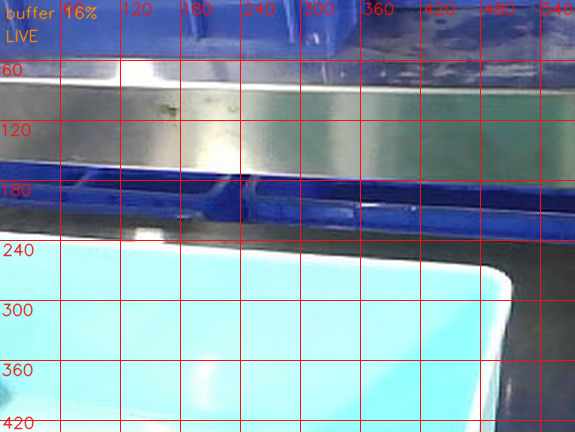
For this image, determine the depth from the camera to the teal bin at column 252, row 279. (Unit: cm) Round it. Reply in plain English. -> The estimated depth of the teal bin at column 252, row 279 from the camera is 43 cm.
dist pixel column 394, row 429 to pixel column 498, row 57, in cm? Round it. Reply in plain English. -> Going straight from pixel column 394, row 429 to pixel column 498, row 57 covers 25 cm.
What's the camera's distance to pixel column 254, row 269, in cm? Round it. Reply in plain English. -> From the lens, pixel column 254, row 269 is about 42 cm away.
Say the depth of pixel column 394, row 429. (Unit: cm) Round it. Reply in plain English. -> Pixel column 394, row 429 sits 45 cm from the camera.
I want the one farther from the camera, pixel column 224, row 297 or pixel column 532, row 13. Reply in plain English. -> Of the pair pixel column 224, row 297 and pixel column 532, row 13, the one farther out is pixel column 532, row 13.
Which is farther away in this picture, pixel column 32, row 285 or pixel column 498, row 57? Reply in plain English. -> Seen from the camera, of pixel column 32, row 285 and pixel column 498, row 57 the further one is pixel column 498, row 57.
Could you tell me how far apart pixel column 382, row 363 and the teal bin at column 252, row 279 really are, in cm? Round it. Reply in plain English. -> Measured point to point, pixel column 382, row 363 and the teal bin at column 252, row 279 are 7 cm apart.
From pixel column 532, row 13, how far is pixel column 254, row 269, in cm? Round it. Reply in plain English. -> A string stretched from pixel column 532, row 13 to pixel column 254, row 269 would measure 34 cm.
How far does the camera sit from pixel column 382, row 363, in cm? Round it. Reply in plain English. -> The depth at pixel column 382, row 363 is 43 cm.
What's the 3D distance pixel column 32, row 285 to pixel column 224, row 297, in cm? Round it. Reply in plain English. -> The straight-line distance between pixel column 32, row 285 and pixel column 224, row 297 is 10 cm.
